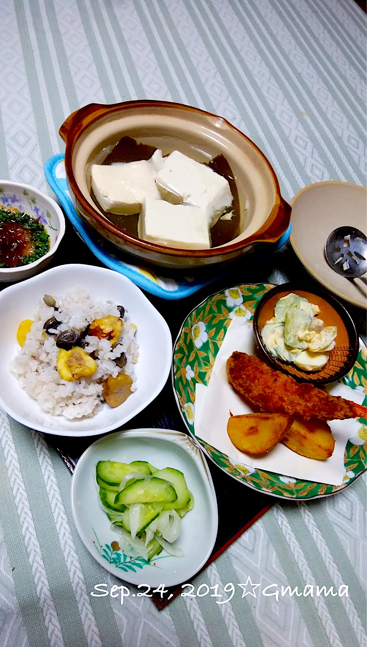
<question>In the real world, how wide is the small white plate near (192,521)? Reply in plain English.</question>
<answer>The span of the small white plate near (192,521) from edge to edge is 11.7 cm.</answer>
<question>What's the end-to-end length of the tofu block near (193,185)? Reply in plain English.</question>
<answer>The longest side of the tofu block near (193,185) is approximately 7.1 cm.</answer>
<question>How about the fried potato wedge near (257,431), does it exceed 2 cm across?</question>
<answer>Yep.</answer>
